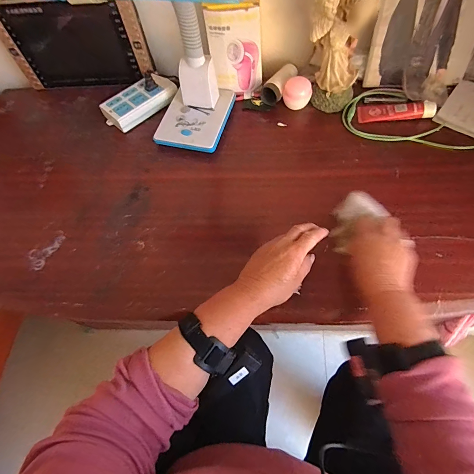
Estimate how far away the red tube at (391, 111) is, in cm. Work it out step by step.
Opposite edges: (356, 114), (437, 108)
Actual size ~ 15.8 cm
Size in the image = sqrt((437 - 356)**2 + (114 - 108)**2) = 81 px
Focal length ~ 300 px
Depth = focal length * actual size / size in the image = 300 * 15.8 / 81 = 58.5 cm
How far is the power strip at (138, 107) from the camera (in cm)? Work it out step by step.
Opposite edges: (106, 123), (172, 81)
Actual size ~ 16.7 cm
Size in the image = sqrt((172 - 106)**2 + (123 - 81)**2) = 78 px
Depth = focal length * actual size / size in the image = 300 * 16.7 / 78 = 64.2 cm
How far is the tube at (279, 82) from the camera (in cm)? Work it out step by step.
Opposite edges: (291, 63), (264, 103)
Actual size ~ 10.2 cm
Size in the image = sqrt((291 - 264)**2 + (103 - 63)**2) = 48 px
Depth = focal length * actual size / size in the image = 300 * 10.2 / 48 = 63.8 cm
